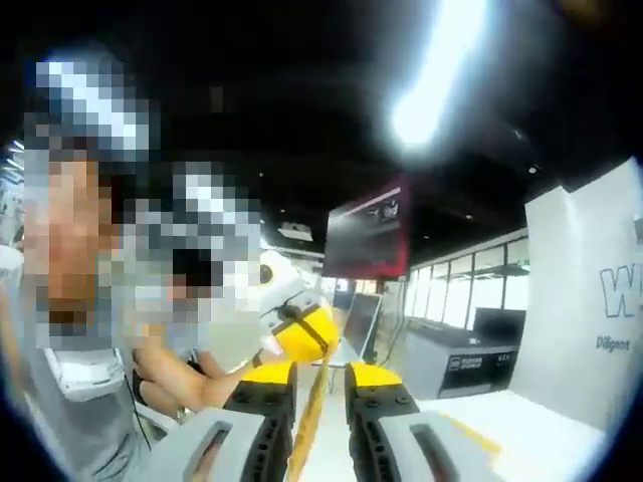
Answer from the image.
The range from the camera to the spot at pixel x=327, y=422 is 0.45 m.
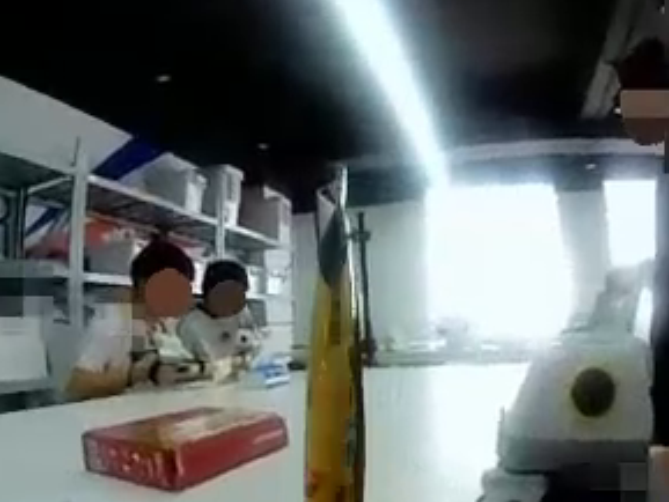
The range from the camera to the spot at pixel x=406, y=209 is 5.41 m.
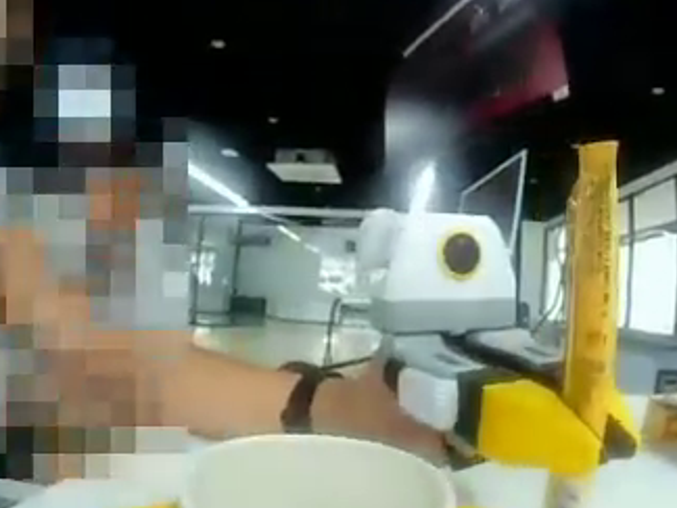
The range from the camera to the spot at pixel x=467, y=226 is 0.22 m.
